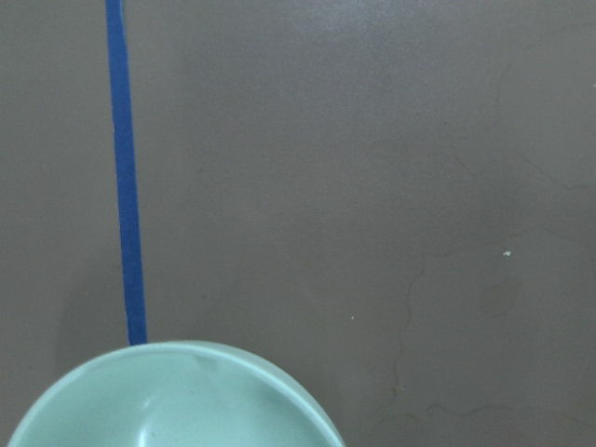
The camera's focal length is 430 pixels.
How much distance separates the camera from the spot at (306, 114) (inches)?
Looks like 7.8 in.
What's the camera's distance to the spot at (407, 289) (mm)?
Close to 192 mm.
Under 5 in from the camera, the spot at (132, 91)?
no
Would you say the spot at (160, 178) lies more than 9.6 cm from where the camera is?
yes
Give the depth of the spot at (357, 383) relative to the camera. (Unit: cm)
It's roughly 19.4 cm from the lens.
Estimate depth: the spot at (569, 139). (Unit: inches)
About 7.3 in.
